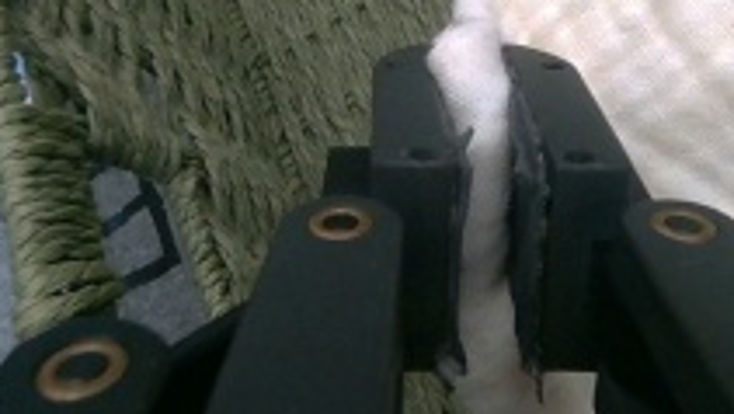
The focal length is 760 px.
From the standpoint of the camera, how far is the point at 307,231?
0.08 meters

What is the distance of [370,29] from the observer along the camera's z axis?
0.747 feet

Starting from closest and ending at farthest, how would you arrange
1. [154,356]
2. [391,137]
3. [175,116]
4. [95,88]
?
[154,356], [391,137], [95,88], [175,116]

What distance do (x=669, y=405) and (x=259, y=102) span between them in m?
0.18

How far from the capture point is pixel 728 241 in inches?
2.89

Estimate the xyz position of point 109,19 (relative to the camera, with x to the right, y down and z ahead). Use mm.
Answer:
(-54, -40, 160)

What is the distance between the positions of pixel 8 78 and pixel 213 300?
0.185ft

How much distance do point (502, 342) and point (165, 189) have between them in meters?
0.09

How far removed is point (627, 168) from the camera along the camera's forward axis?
0.271ft

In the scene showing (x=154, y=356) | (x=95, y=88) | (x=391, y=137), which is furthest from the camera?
(x=95, y=88)

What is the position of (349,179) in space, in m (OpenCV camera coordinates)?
(-0.002, -0.004, 0.097)

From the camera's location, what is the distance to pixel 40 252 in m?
0.11

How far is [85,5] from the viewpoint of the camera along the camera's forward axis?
0.15 m

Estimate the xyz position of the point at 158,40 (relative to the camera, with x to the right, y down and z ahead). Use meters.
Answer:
(-0.049, -0.039, 0.178)

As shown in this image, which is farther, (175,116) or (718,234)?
(175,116)

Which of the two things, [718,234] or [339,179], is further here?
[339,179]

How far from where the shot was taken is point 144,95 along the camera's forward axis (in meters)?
0.16

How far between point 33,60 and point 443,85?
71 millimetres

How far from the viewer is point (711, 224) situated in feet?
0.25

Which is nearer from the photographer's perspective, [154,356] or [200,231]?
[154,356]

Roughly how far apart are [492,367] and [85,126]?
0.09 meters

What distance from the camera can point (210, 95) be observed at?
19.3 centimetres
